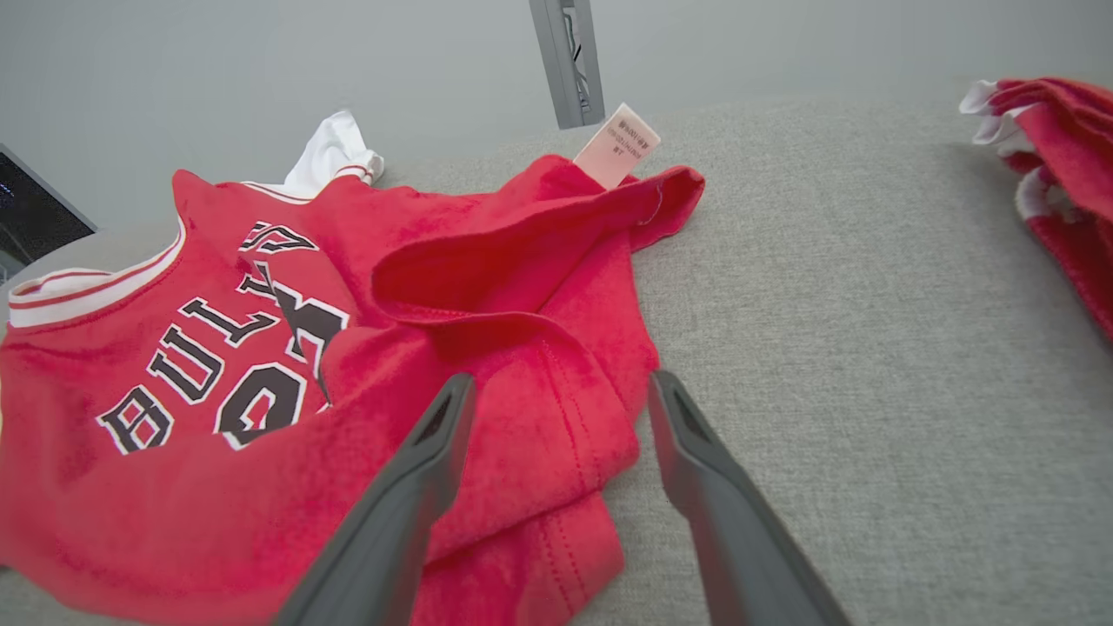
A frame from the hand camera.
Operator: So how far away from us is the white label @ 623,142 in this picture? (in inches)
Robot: Depth: 7.1 in.
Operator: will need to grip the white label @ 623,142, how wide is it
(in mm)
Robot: Roughly 21 mm.
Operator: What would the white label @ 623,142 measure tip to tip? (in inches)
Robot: It measures roughly 1.2 in.
